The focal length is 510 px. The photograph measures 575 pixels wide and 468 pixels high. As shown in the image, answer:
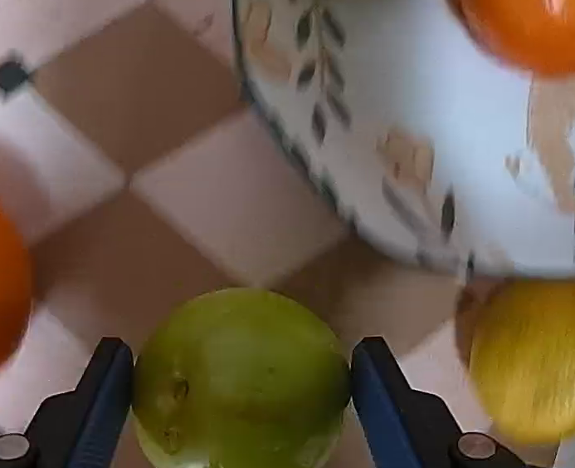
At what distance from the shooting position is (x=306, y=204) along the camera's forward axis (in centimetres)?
16.1

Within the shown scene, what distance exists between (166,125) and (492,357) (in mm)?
123

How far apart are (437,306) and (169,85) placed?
0.382 feet

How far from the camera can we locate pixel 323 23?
0.149 meters

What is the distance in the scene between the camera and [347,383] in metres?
0.114

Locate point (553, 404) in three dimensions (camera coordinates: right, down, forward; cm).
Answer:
(7.9, 5.0, 13.0)

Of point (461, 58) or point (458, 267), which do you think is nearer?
point (458, 267)

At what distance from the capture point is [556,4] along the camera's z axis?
12.1 cm

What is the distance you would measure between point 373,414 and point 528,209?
10.6cm

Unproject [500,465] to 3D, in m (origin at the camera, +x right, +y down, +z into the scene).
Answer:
(0.034, 0.036, 0.069)

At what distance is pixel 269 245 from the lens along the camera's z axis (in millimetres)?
159

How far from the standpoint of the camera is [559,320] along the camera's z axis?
0.445ft

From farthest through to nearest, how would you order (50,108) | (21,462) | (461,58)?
(461,58) → (50,108) → (21,462)

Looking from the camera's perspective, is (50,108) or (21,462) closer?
(21,462)

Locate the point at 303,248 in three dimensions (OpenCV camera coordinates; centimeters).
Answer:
(0.5, 0.5, 16.1)

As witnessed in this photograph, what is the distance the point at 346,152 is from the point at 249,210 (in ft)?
0.115

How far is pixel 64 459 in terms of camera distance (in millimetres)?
69

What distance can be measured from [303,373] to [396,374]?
0.019m

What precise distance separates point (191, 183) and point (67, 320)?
0.058m

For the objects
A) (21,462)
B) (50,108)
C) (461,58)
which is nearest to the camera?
(21,462)

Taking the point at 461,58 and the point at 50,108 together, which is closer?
the point at 50,108

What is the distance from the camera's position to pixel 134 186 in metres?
0.148

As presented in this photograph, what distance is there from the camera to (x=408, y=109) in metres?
0.159
